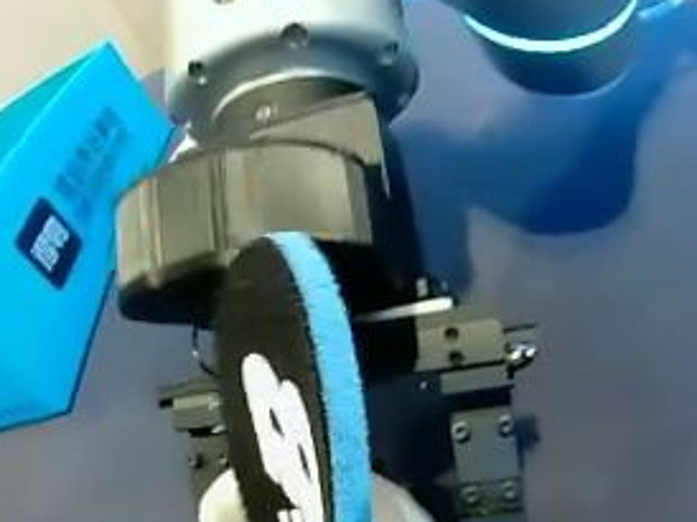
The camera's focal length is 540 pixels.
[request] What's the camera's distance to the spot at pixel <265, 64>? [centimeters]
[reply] About 17.0 cm
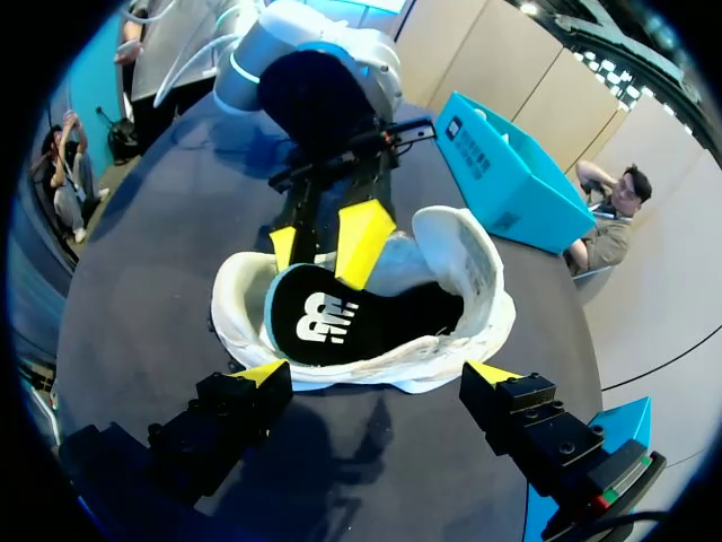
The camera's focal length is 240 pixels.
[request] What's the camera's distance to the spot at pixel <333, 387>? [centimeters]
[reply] About 19.5 cm
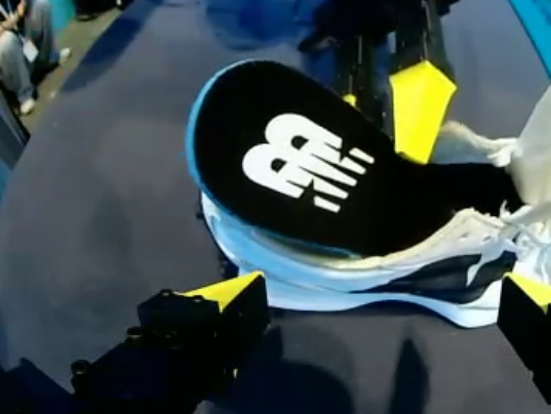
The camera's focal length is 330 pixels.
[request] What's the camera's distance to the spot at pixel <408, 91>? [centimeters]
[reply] About 12.2 cm
